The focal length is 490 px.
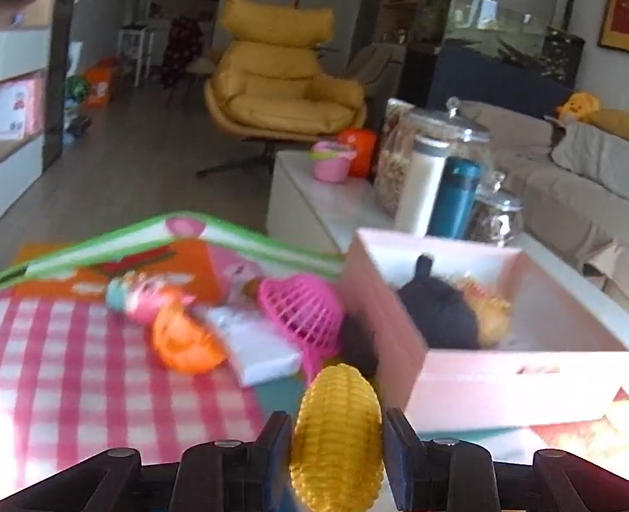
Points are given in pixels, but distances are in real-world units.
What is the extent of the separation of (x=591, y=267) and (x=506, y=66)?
1478mm

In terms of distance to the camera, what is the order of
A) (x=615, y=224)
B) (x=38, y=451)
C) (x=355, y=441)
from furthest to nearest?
1. (x=615, y=224)
2. (x=38, y=451)
3. (x=355, y=441)

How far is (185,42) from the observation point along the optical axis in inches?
151.93

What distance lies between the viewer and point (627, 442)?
1.053 ft

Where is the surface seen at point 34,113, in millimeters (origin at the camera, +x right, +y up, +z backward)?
(-1285, 683, -1919)

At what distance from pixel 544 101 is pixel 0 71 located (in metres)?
2.73

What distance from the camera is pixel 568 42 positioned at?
8.152ft

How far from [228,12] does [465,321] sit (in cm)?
255.4

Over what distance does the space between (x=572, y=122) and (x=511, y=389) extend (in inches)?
99.27

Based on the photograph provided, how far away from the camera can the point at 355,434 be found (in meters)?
0.12

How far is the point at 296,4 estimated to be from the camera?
531.8 cm

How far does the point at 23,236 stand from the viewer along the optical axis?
5.188 ft

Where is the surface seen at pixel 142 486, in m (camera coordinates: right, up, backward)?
(-0.034, -0.043, -0.082)

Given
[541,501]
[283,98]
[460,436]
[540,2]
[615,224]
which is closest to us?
[541,501]

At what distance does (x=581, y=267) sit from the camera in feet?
4.76

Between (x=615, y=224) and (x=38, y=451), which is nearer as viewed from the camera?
(x=38, y=451)

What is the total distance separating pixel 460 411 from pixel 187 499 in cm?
27.6

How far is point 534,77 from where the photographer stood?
2.48 m

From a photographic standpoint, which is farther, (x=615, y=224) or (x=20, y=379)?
(x=615, y=224)

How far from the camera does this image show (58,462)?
229 millimetres

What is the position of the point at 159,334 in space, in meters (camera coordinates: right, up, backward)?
(-0.107, -0.052, -0.321)

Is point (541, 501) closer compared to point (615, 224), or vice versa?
point (541, 501)

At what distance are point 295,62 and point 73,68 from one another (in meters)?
1.43
